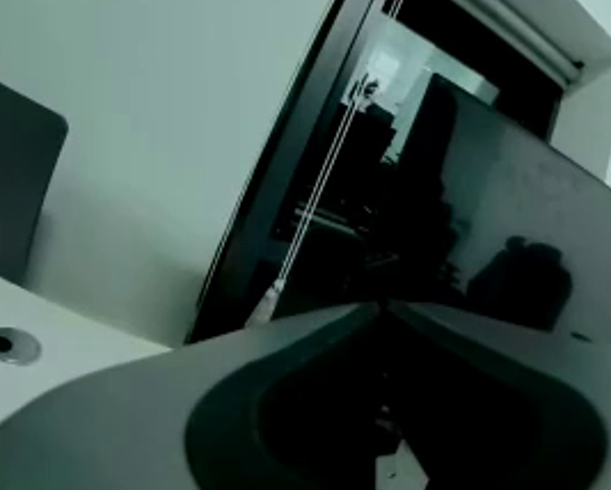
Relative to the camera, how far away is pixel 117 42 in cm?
54.5

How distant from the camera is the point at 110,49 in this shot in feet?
1.792

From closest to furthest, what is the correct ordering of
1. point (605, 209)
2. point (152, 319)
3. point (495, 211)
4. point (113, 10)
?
point (495, 211) < point (605, 209) < point (113, 10) < point (152, 319)

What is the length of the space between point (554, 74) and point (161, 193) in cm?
117.5

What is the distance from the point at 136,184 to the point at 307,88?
1.334ft

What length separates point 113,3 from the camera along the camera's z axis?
0.519 metres

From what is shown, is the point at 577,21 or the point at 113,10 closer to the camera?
the point at 113,10

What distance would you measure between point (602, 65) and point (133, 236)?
136.4 cm

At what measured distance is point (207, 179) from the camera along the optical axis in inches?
26.06

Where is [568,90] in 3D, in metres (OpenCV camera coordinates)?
(0.878, -0.478, 0.854)

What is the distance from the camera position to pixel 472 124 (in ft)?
1.043

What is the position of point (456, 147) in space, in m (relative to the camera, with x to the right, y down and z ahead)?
(0.155, -0.096, 0.322)

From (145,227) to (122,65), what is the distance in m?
0.303

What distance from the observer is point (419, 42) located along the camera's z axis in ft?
2.489

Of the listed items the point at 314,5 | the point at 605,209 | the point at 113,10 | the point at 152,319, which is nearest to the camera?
the point at 605,209

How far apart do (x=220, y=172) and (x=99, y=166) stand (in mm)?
226

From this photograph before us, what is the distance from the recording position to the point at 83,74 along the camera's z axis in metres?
0.548

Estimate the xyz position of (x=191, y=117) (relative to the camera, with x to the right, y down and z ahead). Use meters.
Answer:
(-0.222, -0.227, 0.620)

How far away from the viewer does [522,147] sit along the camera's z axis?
1.110 feet

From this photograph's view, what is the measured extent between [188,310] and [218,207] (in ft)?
0.731

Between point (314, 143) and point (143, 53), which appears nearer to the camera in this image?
point (143, 53)

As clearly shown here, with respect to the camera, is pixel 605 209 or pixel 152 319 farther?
pixel 152 319

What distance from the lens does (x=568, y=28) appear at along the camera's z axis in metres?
0.671
